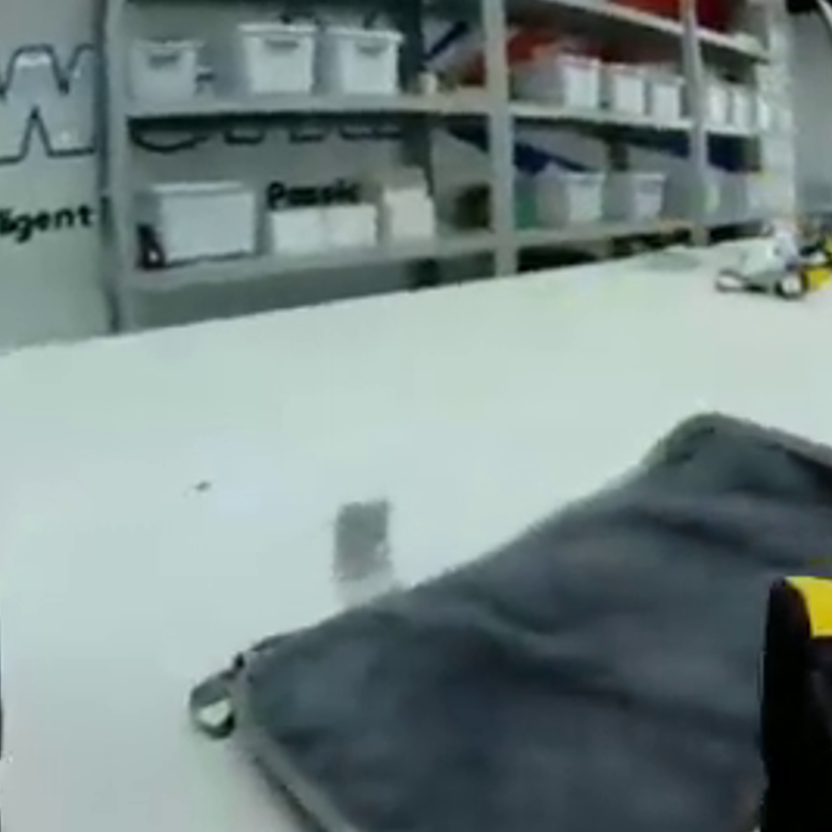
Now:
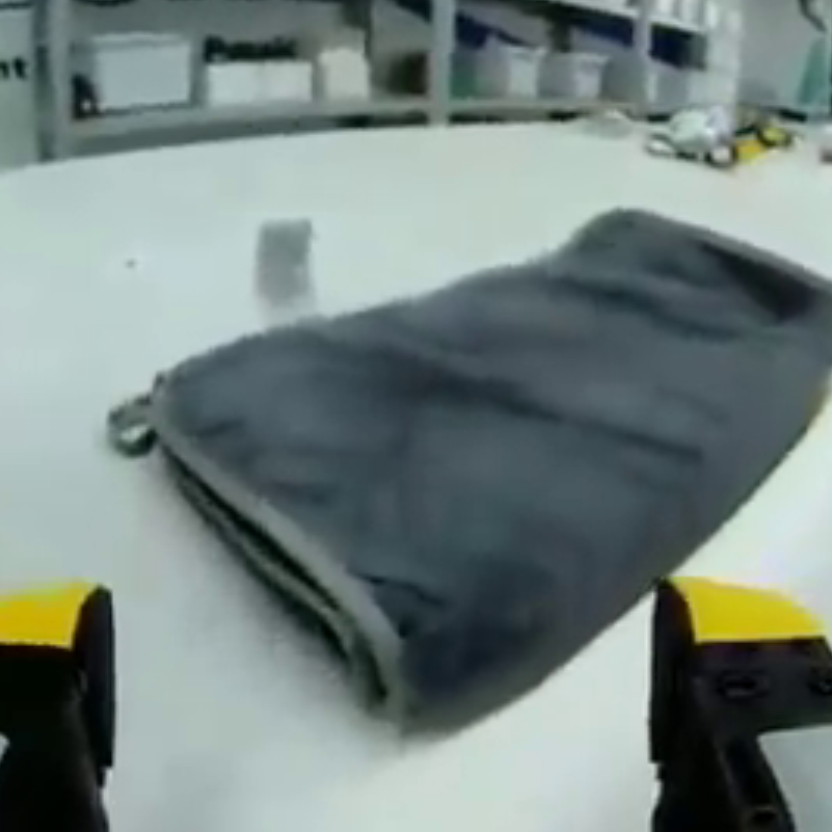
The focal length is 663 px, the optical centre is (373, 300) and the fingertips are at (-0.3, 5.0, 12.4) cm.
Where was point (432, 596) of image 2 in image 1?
out of view
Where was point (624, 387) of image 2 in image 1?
[705, 655]
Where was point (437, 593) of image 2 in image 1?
out of view
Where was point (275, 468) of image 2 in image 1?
[359, 787]
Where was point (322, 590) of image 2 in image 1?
out of view
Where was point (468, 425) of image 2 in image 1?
[547, 720]
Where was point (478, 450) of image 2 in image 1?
[556, 750]
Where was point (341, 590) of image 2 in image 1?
out of view
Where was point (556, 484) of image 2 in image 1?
[634, 789]
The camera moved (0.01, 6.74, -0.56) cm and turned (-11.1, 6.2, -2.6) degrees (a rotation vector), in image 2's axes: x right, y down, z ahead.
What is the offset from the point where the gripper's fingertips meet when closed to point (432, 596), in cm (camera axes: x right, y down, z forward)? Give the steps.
In image 1: out of view, so can't triangulate
Depth: about 15.3 cm
Right of the camera: about 1.5 cm
Down from the camera: about 7.4 cm
From the fingertips = (right, down, depth) - fingertips = (1.5, 7.4, 15.3) - (-0.3, 5.0, 12.4) = (1.8, 2.4, 2.9) cm
Is that point where the fingertips would close? no
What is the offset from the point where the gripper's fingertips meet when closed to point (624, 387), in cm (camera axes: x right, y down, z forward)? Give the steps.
In image 1: (705, 655)
Lens distortion: too large to triangulate
Depth: about 25.6 cm
Right of the camera: about 10.3 cm
Down from the camera: about 3.6 cm
From the fingertips = (right, down, depth) - fingertips = (10.3, 3.6, 25.6) - (-0.3, 5.0, 12.4) = (10.6, -1.4, 13.2) cm
Is that point where the fingertips would close? no
